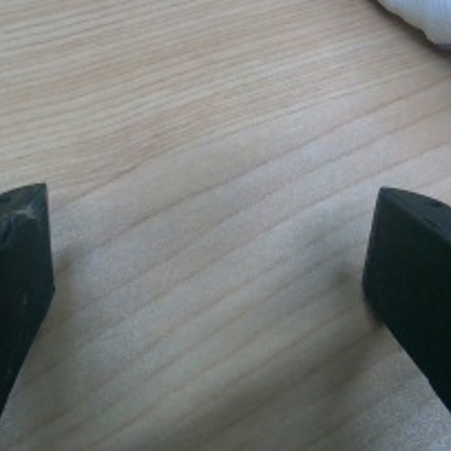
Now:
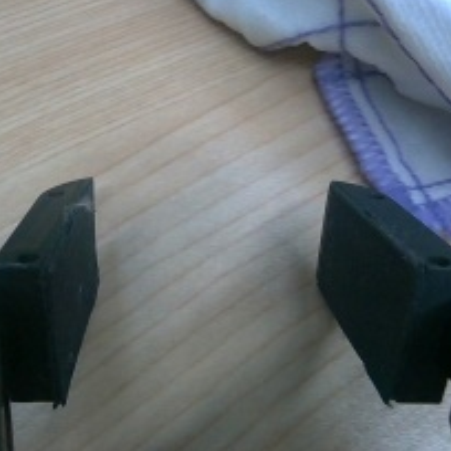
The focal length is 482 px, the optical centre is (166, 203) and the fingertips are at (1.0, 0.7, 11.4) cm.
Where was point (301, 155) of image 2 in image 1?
out of view
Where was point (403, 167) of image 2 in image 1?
out of view
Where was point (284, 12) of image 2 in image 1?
out of view
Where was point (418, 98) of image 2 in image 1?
out of view
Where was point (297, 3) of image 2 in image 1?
out of view
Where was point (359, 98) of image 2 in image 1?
out of view
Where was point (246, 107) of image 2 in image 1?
[423, 104]
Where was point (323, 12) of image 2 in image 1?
out of view
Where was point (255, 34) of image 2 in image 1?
[440, 31]
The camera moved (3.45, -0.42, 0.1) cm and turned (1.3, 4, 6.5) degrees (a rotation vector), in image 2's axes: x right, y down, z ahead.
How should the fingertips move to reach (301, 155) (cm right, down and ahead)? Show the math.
Same point in image 1: out of view, so can't triangulate
Depth: about 12.4 cm
Right of the camera = (x - centre x) * depth / focal length = (301 - 166) * 12.4 / 482 = 3.5 cm
Down from the camera = (y - centre y) * depth / focal length = (155 - 203) * 12.4 / 482 = -1.2 cm
Offset = (right, down, depth) - fingertips = (3.5, -1.2, 12.4) - (1.0, 0.7, 11.4) = (2.5, -1.9, 1.0) cm
Would the fingertips close on that exact spot? no
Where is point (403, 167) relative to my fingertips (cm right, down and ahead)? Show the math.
Same point in image 1: out of view, so can't triangulate
Depth: about 12.0 cm
Right of the camera = (x - centre x) * depth / focal length = (403 - 166) * 12.0 / 482 = 5.9 cm
Down from the camera = (y - centre y) * depth / focal length = (167 - 203) * 12.0 / 482 = -0.9 cm
Offset = (right, down, depth) - fingertips = (5.9, -0.9, 12.0) - (1.0, 0.7, 11.4) = (4.9, -1.6, 0.6) cm
Would the fingertips close on that exact spot? maybe
